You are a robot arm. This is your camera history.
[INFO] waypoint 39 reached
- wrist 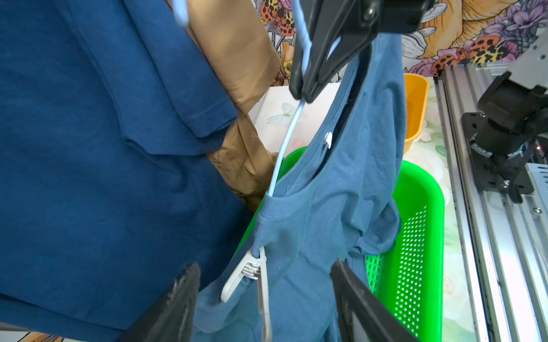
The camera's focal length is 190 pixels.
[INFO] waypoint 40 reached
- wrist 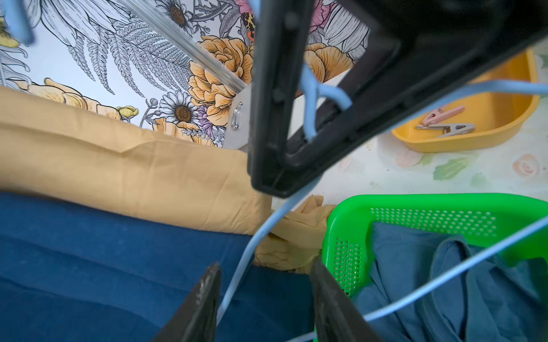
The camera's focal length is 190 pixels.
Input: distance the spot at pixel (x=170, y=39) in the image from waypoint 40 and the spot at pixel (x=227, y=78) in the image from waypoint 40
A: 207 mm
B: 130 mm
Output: A
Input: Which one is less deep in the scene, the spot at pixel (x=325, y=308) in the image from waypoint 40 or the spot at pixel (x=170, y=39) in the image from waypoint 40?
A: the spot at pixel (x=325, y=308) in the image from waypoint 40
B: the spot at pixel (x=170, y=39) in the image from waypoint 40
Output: A
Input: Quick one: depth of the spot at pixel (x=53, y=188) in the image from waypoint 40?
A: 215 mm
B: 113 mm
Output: B
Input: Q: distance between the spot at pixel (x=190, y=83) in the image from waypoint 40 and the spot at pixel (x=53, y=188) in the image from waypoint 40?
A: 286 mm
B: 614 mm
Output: B
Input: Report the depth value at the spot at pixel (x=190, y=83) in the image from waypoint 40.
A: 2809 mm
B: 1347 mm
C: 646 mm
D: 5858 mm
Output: C
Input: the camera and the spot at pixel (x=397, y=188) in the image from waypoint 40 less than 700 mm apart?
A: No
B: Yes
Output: B
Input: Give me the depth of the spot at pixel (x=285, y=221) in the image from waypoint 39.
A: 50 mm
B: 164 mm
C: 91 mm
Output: B
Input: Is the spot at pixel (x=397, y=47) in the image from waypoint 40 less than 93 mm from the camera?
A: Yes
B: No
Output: A
